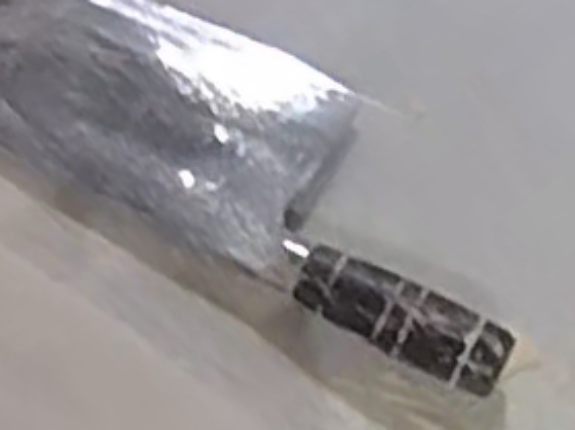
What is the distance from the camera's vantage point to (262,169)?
1.901 feet

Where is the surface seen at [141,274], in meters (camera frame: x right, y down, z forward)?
(-0.063, 0.026, 0.549)

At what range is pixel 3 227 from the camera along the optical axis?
0.56m

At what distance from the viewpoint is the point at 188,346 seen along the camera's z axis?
0.54 m

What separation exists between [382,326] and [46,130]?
0.580 feet

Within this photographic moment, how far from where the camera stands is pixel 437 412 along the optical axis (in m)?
0.54

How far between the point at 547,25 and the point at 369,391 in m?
0.21

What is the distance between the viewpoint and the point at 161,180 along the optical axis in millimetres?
572

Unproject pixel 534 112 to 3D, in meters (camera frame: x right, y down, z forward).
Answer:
(0.117, -0.049, 0.620)

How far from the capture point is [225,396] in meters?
0.53

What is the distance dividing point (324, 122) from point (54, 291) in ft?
0.49

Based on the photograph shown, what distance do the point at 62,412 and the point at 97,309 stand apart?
0.05 m

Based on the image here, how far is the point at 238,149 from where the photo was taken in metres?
0.58

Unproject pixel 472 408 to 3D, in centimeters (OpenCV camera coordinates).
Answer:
(7.7, 8.1, 54.3)

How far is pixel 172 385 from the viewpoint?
20.79 inches

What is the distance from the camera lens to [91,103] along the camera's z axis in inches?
23.10
